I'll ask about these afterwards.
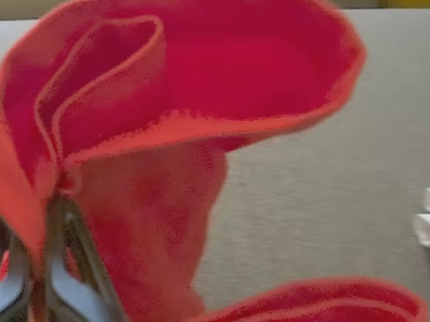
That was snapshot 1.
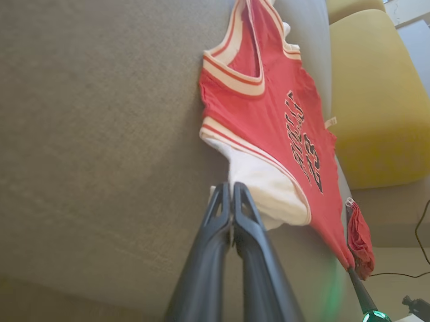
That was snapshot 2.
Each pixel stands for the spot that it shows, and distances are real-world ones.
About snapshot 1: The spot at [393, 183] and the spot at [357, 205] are 24 mm apart.
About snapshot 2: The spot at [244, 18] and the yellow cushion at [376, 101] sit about 805 mm from each other.
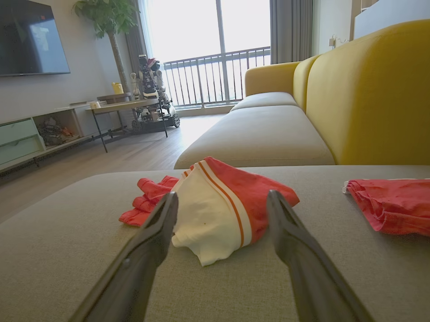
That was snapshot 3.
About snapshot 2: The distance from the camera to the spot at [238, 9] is 282 mm.
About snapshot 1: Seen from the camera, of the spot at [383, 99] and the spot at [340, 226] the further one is the spot at [383, 99].
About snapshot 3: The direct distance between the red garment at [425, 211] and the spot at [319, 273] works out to 266 mm.
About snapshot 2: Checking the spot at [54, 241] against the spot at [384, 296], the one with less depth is the spot at [54, 241].
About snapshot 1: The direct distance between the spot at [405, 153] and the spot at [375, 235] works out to 59 mm.
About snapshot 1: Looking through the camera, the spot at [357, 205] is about 301 mm away.
